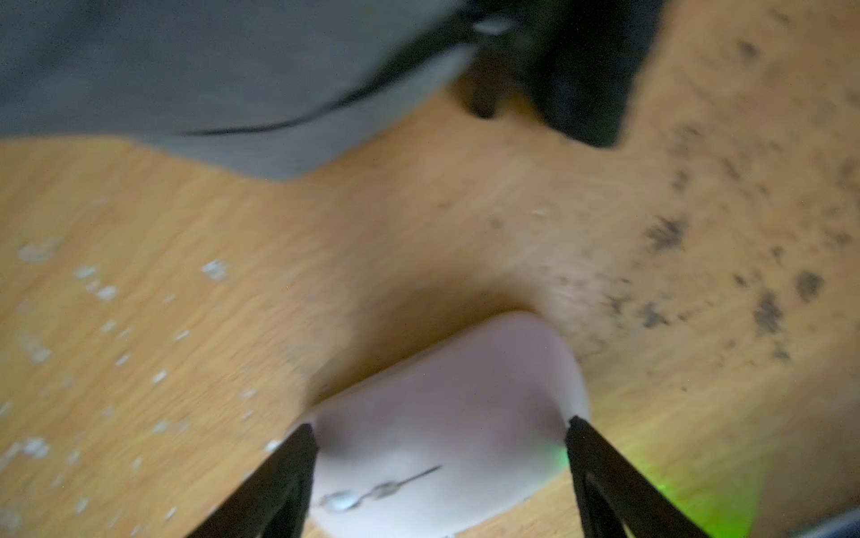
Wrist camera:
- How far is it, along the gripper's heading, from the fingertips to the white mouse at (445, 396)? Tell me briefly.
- 0.006 m along the approach axis.
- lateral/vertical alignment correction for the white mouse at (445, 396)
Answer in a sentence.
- Jog 0.005 m to the right and 0.011 m up.
